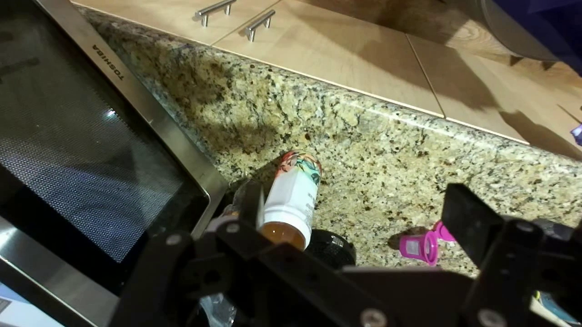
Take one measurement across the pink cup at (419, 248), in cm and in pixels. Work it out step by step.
Real size ≈ 5.7 cm
Edge pixels: (399, 248), (437, 248)
Size in the image = 437 - 399 = 38 px
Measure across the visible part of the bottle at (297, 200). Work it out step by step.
Real size ≈ 5.7 cm
Edge pixels: (269, 193), (314, 204)
Size in the image = sqrt((314 - 269)^2 + (204 - 193)^2) = 46 px
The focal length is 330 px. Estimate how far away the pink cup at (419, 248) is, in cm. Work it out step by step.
Depth = focal length * real size / size in the image = 330 * 5.7 / 38 = 49.5 cm
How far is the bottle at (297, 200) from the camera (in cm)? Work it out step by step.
Depth = focal length * real size / size in the image = 330 * 5.7 / 46 = 40.9 cm
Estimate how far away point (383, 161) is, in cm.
48.0
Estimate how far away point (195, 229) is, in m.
0.420
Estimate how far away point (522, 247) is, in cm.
9.8
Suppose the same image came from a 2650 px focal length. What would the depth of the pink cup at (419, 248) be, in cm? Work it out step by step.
Depth = focal length * real size / size in the image = 2650 * 5.7 / 38 = 397.5 cm
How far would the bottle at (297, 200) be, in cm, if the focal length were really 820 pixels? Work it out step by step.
Depth = focal length * real size / size in the image = 820 * 5.7 / 46 = 101.6 cm
